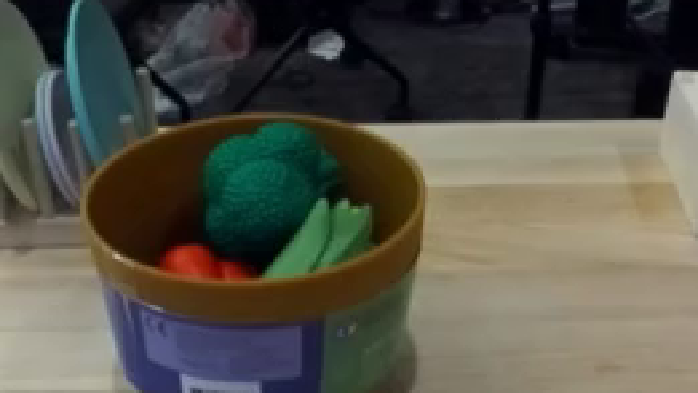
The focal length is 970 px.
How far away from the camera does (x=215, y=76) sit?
2801mm

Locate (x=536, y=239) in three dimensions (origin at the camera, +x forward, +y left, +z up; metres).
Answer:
(0.546, -0.104, -0.024)

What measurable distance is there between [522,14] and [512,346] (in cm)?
306.1

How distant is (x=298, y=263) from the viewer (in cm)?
38.6

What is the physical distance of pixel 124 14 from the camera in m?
2.202

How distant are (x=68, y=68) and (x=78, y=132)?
0.033 metres

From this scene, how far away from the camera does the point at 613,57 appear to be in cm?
299.6

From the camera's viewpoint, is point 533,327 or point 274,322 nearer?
point 274,322

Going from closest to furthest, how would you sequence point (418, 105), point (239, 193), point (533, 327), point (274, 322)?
point (274, 322)
point (239, 193)
point (533, 327)
point (418, 105)

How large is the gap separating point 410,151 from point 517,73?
2.433 m

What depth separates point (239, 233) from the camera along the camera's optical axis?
0.411 metres

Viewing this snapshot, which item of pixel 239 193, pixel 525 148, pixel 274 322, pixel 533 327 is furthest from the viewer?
pixel 525 148

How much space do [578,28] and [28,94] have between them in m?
2.733

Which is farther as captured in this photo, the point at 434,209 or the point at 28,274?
the point at 434,209

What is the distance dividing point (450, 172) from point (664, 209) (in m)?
0.129

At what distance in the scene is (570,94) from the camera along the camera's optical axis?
9.228 ft

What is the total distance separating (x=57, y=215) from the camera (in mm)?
540

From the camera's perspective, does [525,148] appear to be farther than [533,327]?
Yes

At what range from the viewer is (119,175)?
1.374 ft

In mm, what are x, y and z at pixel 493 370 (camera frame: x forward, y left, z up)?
(449, -67, -81)

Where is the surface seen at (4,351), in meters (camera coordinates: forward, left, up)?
(0.462, 0.167, -0.075)

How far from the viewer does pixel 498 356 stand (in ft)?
1.498

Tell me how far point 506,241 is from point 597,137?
5.69 inches
